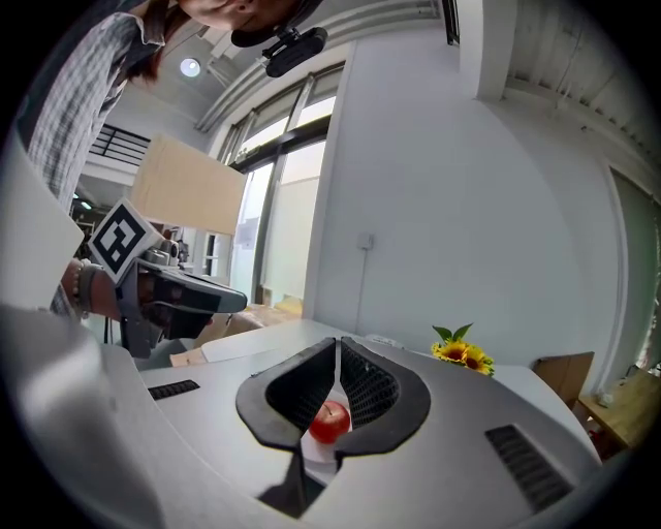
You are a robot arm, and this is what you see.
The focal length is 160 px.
distance camera the point at <327, 190>
98.7 cm
what depth is the point at <396, 155> at
80.3 cm
From where this photo was taken, how far away is the point at <248, 154>?
201.6 cm
Can you tell how far the point at <448, 328> is from the camera?
62.8 cm
Is the point at <210, 356> out past 80 cm from the camera?
nope
Where along the depth axis is the point at <396, 296>, counting from the camera?
76.6 cm
